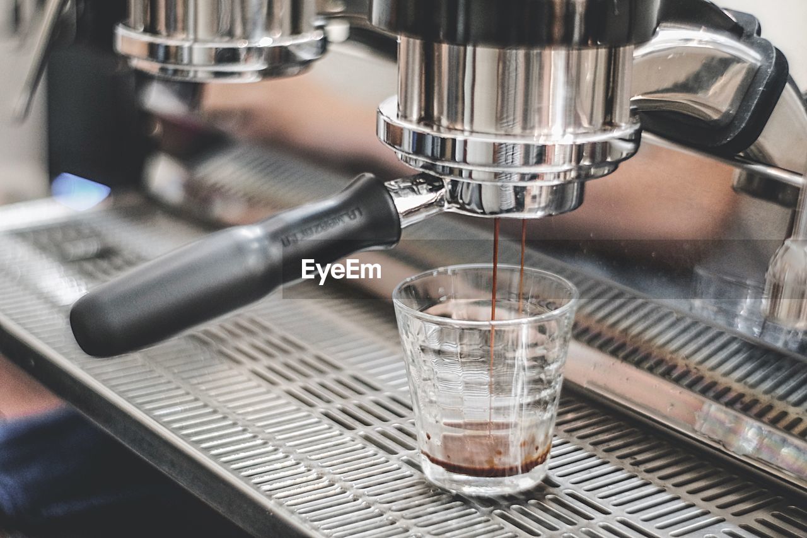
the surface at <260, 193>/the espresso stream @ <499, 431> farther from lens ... the surface at <260, 193>
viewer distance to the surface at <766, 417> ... 20.6 inches
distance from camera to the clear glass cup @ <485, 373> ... 19.8 inches
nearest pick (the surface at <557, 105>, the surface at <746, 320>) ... the surface at <557, 105>
